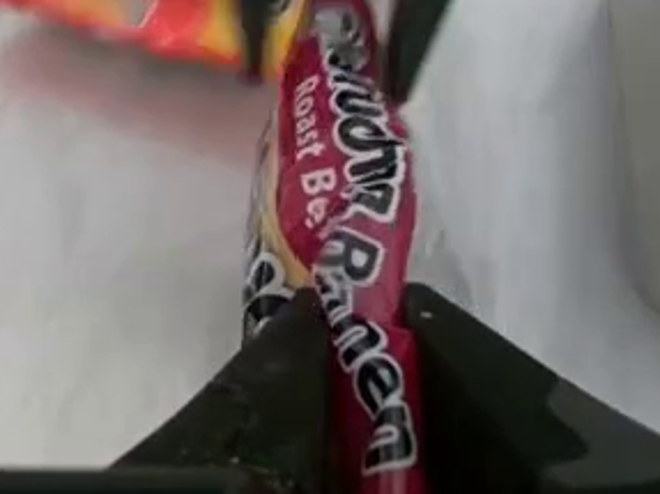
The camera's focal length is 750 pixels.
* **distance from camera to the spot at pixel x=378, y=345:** 3.7 in.
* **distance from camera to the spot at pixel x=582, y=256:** 9.6 in.
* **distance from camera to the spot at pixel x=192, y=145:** 10.1 in.
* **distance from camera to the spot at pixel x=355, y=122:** 4.7 in.
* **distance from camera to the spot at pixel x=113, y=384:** 8.1 in.
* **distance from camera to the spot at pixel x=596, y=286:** 9.4 in.
